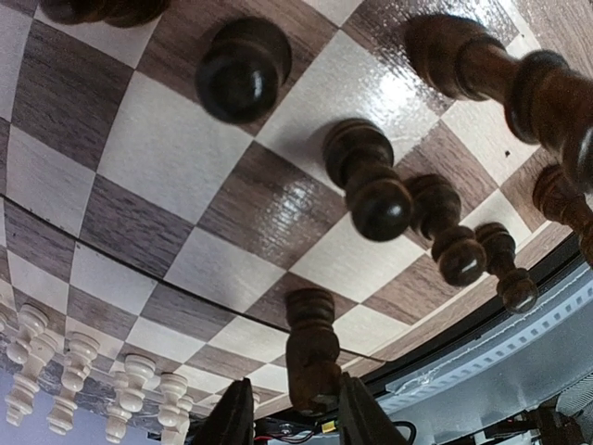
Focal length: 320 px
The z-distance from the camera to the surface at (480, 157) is 70 mm.
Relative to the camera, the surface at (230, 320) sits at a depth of 111 mm.
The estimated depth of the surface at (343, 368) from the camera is 139 mm.
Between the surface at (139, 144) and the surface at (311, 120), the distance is 40 mm.
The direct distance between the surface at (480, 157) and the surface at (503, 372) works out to 273 mm.
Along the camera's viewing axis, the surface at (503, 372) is 230 mm out.
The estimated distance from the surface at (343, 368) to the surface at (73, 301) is 124 mm.
